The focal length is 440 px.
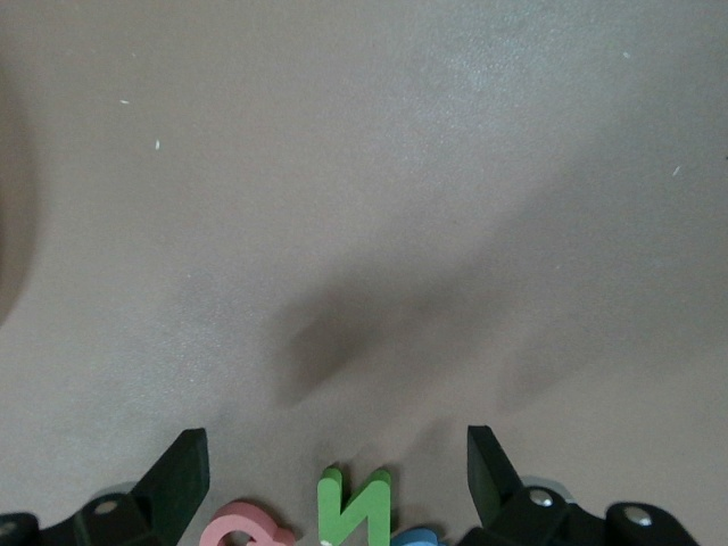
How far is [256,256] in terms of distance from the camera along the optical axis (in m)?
0.17

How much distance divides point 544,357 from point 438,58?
121mm

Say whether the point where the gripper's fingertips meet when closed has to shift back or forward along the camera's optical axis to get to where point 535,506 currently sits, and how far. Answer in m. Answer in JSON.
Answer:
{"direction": "back", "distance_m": 0.063}

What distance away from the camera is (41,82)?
0.562ft

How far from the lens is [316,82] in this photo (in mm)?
164

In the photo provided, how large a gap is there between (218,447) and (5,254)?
0.12m

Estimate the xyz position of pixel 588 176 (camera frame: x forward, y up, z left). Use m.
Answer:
(0.163, 0.037, -0.083)

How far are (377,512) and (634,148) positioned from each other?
0.17 meters

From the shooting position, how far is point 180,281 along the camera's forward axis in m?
0.18

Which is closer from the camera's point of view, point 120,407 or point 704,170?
point 704,170

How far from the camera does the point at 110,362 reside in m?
0.18

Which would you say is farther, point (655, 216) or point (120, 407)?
point (120, 407)

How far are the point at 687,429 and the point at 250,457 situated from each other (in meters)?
0.18

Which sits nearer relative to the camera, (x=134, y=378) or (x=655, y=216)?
(x=655, y=216)

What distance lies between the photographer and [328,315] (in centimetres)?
17.6

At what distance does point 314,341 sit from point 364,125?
0.284ft

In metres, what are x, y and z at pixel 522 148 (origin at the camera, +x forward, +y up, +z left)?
(0.163, 0.047, -0.058)

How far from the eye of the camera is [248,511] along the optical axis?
0.18 m

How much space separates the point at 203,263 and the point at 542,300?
135 millimetres

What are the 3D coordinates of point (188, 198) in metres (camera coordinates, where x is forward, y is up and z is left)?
(0.173, 0.030, 0.070)

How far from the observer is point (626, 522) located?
0.09m

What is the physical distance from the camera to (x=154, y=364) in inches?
7.23

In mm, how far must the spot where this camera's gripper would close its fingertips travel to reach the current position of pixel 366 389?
23

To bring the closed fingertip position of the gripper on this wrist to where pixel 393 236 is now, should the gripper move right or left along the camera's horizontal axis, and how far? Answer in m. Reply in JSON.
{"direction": "right", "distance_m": 0.021}

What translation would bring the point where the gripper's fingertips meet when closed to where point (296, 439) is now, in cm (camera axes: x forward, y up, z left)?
(2.1, -1.0, 1.9)
